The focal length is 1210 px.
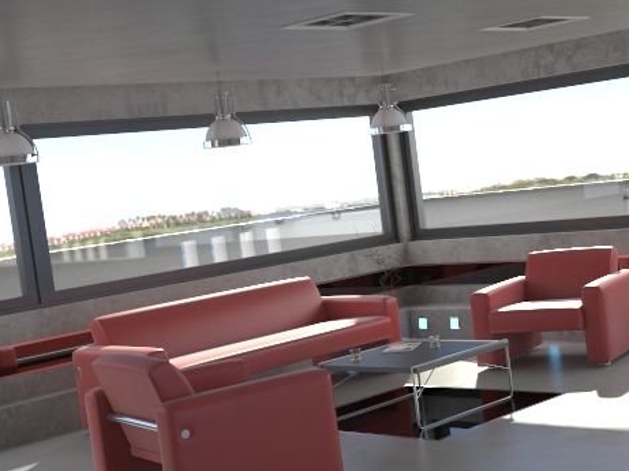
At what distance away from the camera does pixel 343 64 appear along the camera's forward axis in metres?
9.89

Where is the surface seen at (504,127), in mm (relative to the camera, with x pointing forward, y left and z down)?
(12015, -1896, -1080)

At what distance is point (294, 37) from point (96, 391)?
8.10ft

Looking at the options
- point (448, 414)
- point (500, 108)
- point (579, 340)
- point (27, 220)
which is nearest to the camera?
point (448, 414)

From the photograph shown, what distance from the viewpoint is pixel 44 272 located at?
33.6 ft

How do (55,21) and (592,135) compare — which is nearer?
(55,21)

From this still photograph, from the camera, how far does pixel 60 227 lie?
10.4 metres

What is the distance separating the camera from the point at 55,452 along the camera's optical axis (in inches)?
356

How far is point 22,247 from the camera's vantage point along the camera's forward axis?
1014 centimetres

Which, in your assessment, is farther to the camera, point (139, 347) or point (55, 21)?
point (139, 347)

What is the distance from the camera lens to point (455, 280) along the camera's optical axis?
12500 mm

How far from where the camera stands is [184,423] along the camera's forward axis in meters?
6.48

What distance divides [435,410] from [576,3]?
10.1ft

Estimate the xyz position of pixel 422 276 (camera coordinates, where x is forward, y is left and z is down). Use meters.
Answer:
(12.84, -1.15, 0.44)

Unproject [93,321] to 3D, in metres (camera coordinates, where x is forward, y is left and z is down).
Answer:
(9.65, 1.70, 0.67)

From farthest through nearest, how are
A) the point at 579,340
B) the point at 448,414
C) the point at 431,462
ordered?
the point at 579,340, the point at 448,414, the point at 431,462

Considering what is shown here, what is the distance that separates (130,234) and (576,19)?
4531 mm

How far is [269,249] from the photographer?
11.9 metres

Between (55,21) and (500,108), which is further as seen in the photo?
(500,108)

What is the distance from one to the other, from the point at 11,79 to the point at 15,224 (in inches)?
80.2

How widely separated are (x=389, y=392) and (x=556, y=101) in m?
3.60

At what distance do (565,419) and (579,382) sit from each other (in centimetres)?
122

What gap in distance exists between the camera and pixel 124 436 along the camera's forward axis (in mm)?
7358
